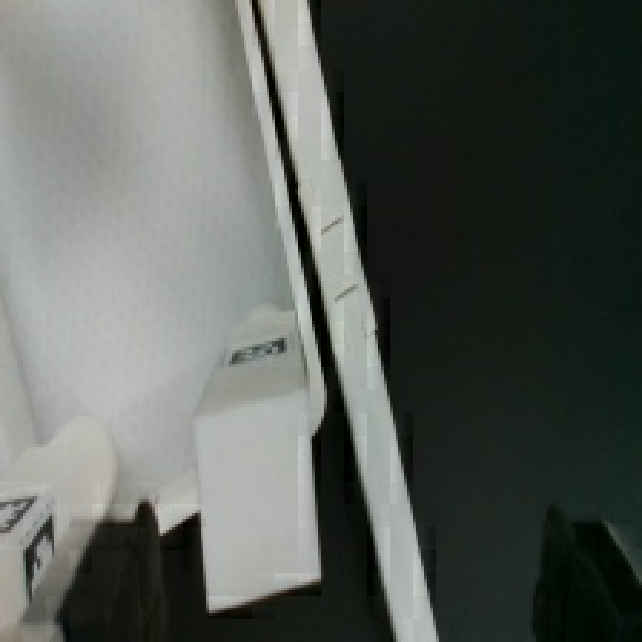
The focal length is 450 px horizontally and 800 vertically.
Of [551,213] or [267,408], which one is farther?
[551,213]

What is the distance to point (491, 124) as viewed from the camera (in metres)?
0.251

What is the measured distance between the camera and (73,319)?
23.1 cm

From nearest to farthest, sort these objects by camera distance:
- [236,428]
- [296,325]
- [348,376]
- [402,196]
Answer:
[236,428], [296,325], [348,376], [402,196]

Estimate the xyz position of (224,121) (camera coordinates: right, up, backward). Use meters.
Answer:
(-0.052, 0.056, -0.232)

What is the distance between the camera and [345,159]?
0.242 metres

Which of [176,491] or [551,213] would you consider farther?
[551,213]

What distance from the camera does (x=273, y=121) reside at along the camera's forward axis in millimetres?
228

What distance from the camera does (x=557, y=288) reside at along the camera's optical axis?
262 mm

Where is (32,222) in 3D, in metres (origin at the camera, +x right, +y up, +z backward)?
(-0.145, 0.026, -0.226)

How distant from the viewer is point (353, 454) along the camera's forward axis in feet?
0.843

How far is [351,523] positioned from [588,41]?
7.98 inches

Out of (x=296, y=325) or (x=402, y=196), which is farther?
(x=402, y=196)

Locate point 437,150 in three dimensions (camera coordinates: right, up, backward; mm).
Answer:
(61, 51, -248)

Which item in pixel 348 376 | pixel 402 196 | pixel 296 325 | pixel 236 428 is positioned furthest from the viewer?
pixel 402 196

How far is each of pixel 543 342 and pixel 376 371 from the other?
10.8 centimetres

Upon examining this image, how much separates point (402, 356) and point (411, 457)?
3.3 cm

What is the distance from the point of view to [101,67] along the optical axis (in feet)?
0.734

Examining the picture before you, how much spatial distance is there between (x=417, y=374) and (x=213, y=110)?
136 mm

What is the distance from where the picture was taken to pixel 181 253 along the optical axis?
0.770 ft

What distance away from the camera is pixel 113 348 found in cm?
23.4

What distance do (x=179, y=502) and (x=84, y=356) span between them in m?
0.066

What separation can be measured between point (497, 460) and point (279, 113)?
166 millimetres
